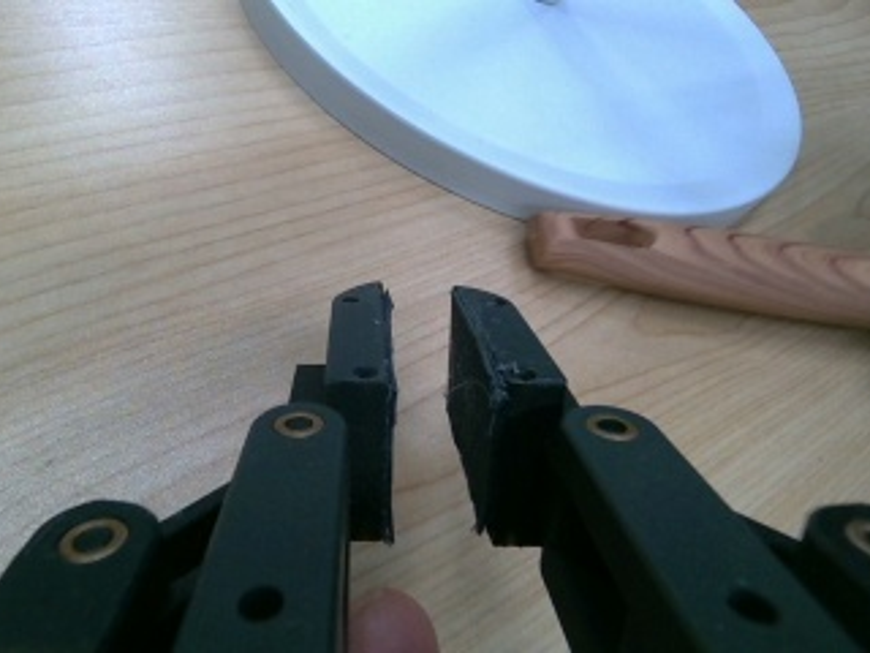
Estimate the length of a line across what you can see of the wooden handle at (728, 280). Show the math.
Real size ≈ 1.9 cm
Edge pixels: (724, 307), (736, 232)
Size in pixels = √((736 − 724)² + (307 − 232)²) = 76 px
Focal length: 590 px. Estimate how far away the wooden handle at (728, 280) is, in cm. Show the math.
Distance = focal length × real size ÷ size in pixels = 590 × 1.9 ÷ 76 = 14.8 cm
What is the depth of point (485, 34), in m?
0.18
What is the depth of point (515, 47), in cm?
18.2
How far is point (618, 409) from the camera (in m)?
0.07
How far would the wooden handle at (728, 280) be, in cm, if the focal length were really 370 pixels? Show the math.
Distance = focal length × real size ÷ size in pixels = 370 × 1.9 ÷ 76 = 9.2 cm
